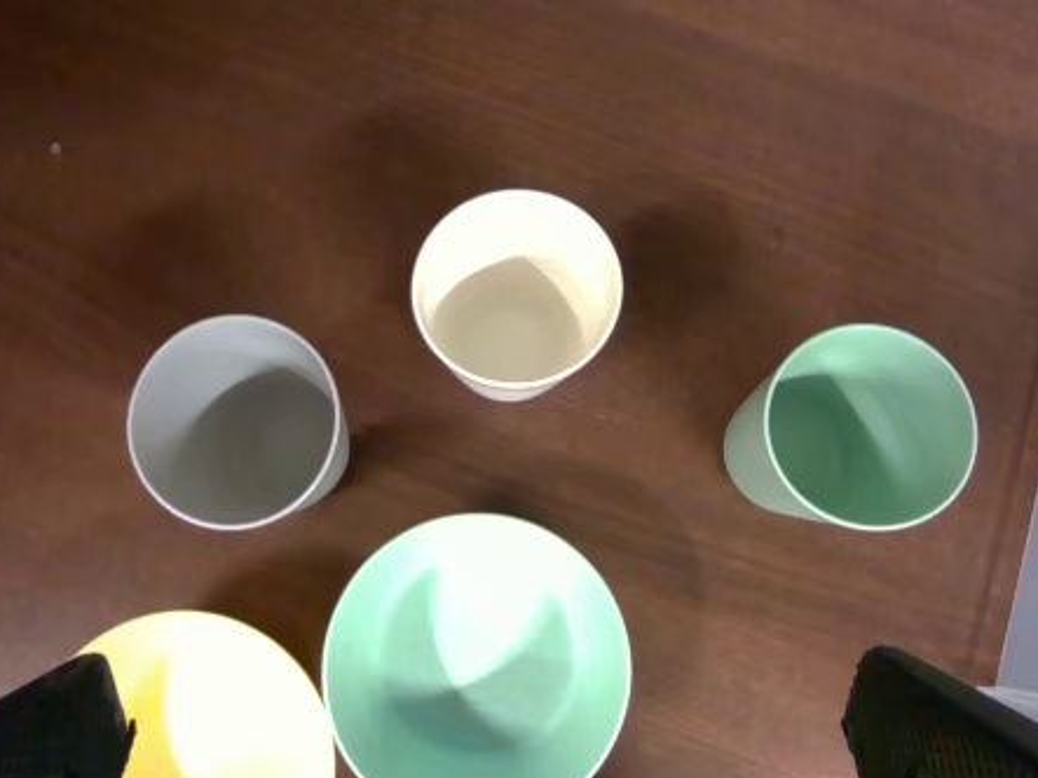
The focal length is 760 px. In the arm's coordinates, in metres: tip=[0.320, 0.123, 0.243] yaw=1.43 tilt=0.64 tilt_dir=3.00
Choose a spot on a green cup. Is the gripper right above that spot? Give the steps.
Green cup: at (479, 659)
Where the gripper would land: (489, 600)
Offset right in the image: about -0.004 m
Offset up in the image: about -0.027 m
Image right, in the arm's axes = (cos(yaw), sin(yaw)) = (cos(1.43), sin(1.43)) = (0.140, 0.990)
Image up, in the arm's axes = (-sin(yaw), cos(yaw)) = (-0.990, 0.140)
Move = offset right * image right + offset up * image up = -0.004 * (0.140, 0.990) + (-0.027) * (-0.990, 0.140) = (0.026, -0.008) m
Goal = tip + move = (0.320, 0.123) + (0.026, -0.008) = (0.346, 0.115) m
Length of the move = sqrt(0.026^2 + (-0.008)^2) = 0.027 m
Lined up (within 0.02 m)? 0.027 >= 0.02, so no
